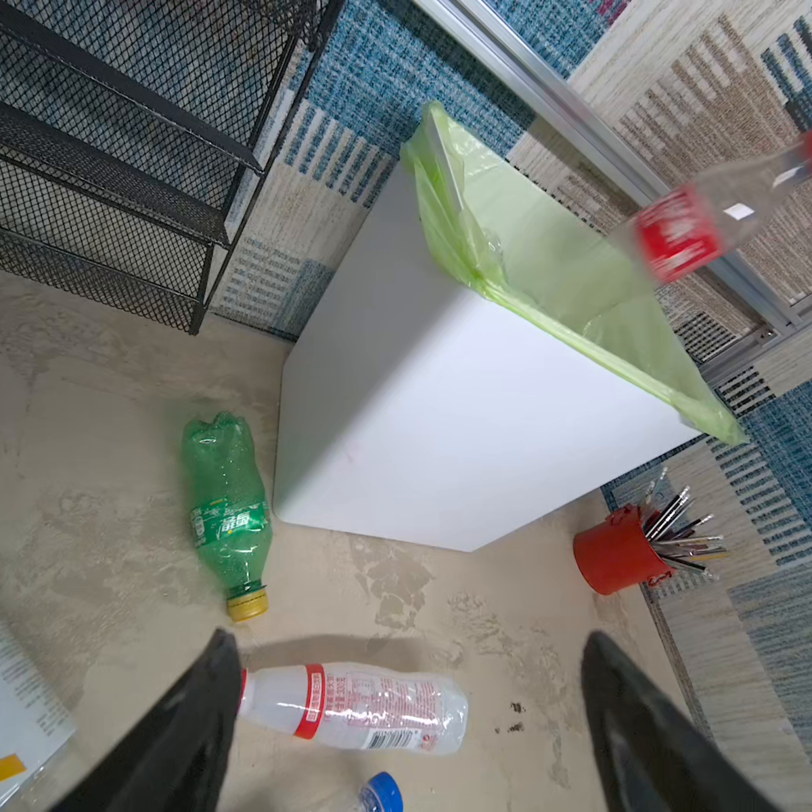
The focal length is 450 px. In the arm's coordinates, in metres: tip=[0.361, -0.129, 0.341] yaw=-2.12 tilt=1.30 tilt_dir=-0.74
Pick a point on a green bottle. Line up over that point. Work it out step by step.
Green bottle: pixel (230, 509)
Spot straight below the gripper: (108, 802)
Gap right in the picture ≈ 0.009 m
Gap up in the picture ≈ 0.167 m
Picture right, in the arm's axes = (cos(yaw), sin(yaw)) = (cos(-2.12), sin(-2.12)) = (-0.522, -0.853)
Picture up, in the arm's axes = (-sin(yaw), cos(yaw)) = (0.853, -0.522)
Move = gap right · picture right + gap up · picture up = 0.009 · (-0.522, -0.853) + 0.167 · (0.853, -0.522) = (0.138, -0.095) m
Goal = tip + move = (0.361, -0.129) + (0.138, -0.095) = (0.499, -0.224) m
Length of the move = √(0.138² + (-0.095)²) = 0.168 m
Lined up to begin with (within 0.02 m)? 0.168 ≥ 0.02, so no
